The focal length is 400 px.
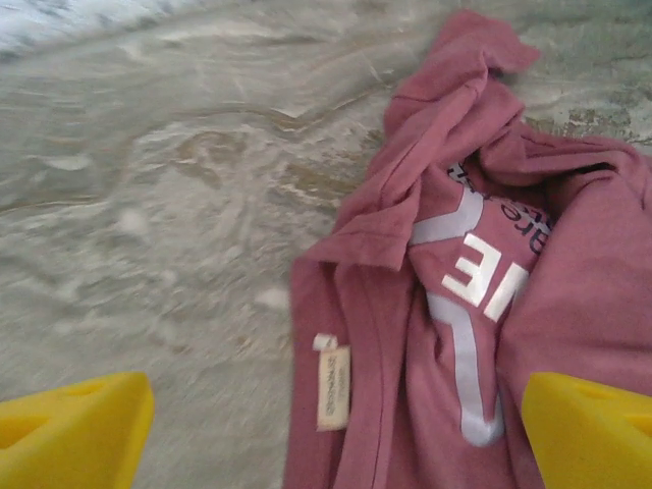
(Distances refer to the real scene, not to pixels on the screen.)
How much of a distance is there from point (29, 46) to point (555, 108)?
16.68 inches

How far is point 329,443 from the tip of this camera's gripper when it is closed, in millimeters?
125

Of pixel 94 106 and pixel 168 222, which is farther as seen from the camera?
pixel 94 106

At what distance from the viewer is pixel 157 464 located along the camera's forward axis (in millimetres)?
195

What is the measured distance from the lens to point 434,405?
0.207 meters

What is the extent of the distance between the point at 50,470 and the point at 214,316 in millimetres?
167

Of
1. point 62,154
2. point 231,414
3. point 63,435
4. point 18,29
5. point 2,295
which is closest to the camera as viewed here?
point 63,435

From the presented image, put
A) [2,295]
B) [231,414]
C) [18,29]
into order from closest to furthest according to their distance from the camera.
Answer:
[231,414], [2,295], [18,29]

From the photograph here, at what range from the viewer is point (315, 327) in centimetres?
22.6

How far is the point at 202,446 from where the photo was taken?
7.82 inches

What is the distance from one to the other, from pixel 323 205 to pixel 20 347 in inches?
7.50

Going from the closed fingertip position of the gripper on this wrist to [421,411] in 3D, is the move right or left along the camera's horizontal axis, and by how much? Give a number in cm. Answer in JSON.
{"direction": "right", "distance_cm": 4.5}

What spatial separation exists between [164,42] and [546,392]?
1.183 feet

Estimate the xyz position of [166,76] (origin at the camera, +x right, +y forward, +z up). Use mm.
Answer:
(-127, 307, 130)

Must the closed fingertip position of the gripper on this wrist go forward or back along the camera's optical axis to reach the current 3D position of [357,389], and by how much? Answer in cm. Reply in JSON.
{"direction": "forward", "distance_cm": 11.8}

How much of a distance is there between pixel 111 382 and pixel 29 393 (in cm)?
17.4

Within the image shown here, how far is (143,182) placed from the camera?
0.265 meters

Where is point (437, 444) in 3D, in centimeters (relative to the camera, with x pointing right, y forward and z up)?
(5.4, 20.2, -10.2)

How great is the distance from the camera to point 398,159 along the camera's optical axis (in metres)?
0.211

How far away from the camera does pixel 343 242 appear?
0.215 m

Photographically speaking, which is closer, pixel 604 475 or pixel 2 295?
pixel 604 475

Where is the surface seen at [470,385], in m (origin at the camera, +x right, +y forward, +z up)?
(0.072, 0.205, -0.072)

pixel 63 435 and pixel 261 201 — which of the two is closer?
pixel 63 435

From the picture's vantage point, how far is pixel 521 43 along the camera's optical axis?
1.057ft

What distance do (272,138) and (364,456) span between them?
0.691 ft

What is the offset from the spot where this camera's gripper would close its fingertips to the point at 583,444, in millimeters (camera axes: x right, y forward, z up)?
(45, -20, -2)

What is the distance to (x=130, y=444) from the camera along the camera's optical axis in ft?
0.282
